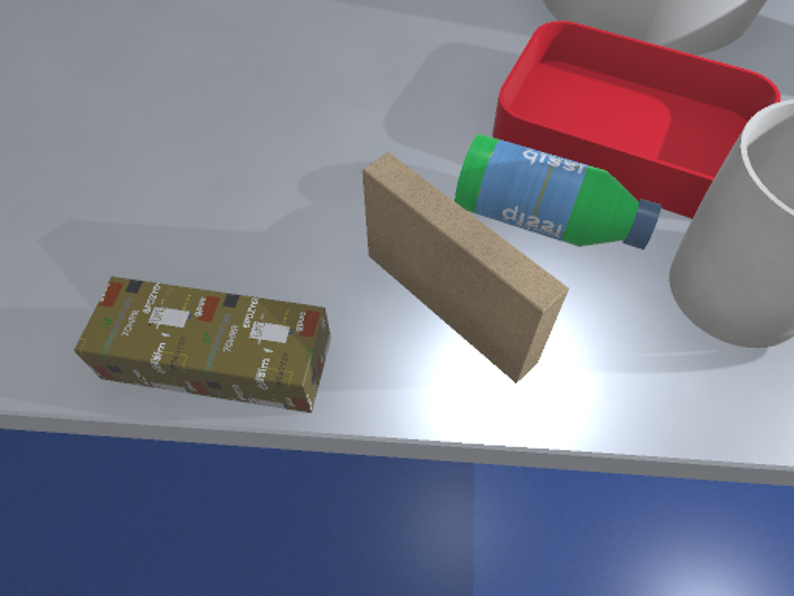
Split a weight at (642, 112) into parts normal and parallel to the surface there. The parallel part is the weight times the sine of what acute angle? Roughly 0 deg.
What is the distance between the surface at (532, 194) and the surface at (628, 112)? Roughly 15.8 cm.
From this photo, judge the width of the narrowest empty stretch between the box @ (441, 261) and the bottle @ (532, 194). Roughly 4.1 cm.
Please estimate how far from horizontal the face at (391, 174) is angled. Roughly 0 deg.
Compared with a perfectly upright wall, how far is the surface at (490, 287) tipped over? Roughly 0 deg.
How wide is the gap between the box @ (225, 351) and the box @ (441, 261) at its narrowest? Roughly 5.8 cm.
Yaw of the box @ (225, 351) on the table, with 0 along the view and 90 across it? Roughly 80 deg.
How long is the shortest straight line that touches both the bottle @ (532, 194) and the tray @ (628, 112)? Roughly 2.0 cm.
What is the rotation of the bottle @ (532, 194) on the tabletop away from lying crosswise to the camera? Roughly 23 deg.
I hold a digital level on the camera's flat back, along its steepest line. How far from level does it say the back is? Roughly 32 deg.
